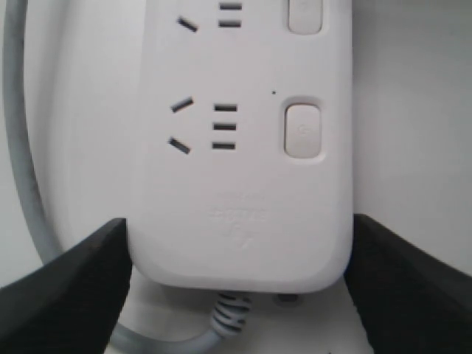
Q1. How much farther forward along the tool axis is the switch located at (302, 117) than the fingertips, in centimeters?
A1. It's 1.0 centimeters.

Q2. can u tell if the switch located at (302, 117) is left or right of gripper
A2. Right, no doubt.

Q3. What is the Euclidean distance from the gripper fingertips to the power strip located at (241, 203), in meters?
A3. That's about 0.022 meters.

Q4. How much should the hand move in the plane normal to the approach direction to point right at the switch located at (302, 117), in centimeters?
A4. Shift 2.0 centimeters right and 4.5 centimeters up.

